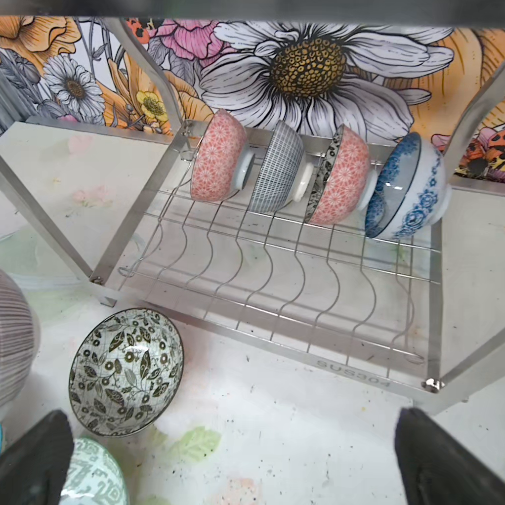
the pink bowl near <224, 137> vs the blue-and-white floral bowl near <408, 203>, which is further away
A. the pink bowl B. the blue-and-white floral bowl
A. the pink bowl
